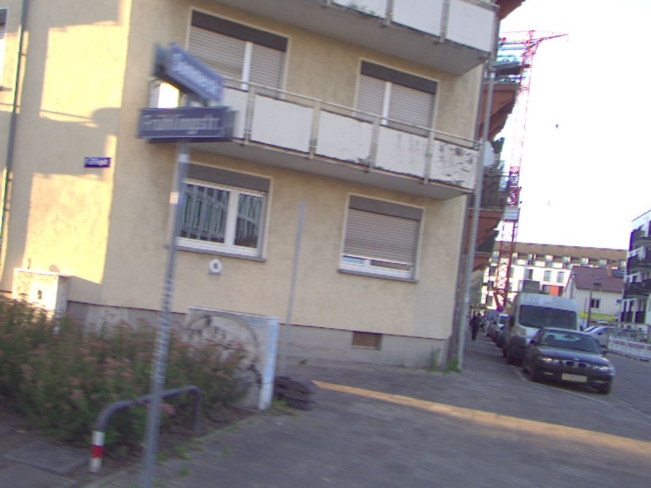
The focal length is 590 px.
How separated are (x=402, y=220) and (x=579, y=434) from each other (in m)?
6.35

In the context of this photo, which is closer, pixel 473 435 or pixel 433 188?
pixel 473 435

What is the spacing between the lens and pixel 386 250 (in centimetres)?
1379

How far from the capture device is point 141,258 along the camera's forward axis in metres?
10.9

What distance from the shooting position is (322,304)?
12.9m

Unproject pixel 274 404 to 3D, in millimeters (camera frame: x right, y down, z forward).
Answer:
(-622, 1896, 7186)

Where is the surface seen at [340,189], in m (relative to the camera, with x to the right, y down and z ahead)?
(0.28, -1.10, 13.11)

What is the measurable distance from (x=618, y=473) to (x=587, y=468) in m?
0.31

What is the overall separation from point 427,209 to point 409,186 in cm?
122

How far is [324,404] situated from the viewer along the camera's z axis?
801 centimetres

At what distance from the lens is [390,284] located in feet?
45.1

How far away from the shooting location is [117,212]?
10.7 metres

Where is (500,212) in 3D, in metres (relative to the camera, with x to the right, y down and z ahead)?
(4.86, -0.81, 18.06)

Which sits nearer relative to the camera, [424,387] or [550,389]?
[424,387]

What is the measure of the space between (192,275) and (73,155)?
319 centimetres

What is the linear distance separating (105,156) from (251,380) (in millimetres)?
5891

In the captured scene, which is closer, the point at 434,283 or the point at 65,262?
the point at 65,262

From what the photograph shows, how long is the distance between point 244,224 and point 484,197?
23.4 ft

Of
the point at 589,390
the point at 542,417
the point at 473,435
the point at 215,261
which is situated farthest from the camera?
the point at 589,390

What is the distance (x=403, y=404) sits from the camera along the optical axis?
8.95m

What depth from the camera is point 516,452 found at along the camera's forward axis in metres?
7.04

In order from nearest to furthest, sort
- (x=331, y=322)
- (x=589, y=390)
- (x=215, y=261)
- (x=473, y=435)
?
1. (x=473, y=435)
2. (x=215, y=261)
3. (x=331, y=322)
4. (x=589, y=390)

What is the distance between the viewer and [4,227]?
446 inches
